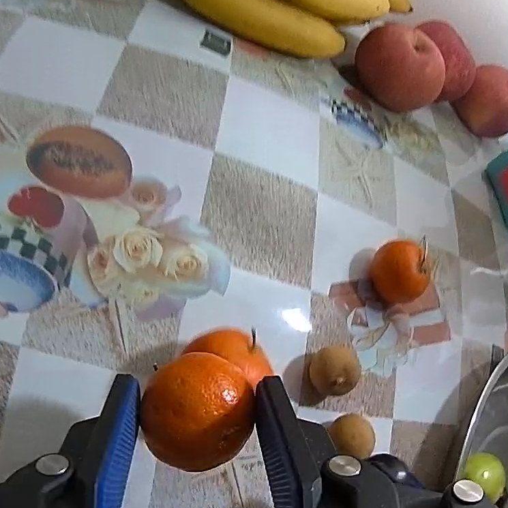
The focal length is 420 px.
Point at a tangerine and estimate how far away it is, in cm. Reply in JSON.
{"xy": [198, 399], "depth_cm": 11.0}
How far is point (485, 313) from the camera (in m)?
0.26
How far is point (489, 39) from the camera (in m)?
0.31
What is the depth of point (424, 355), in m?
0.23
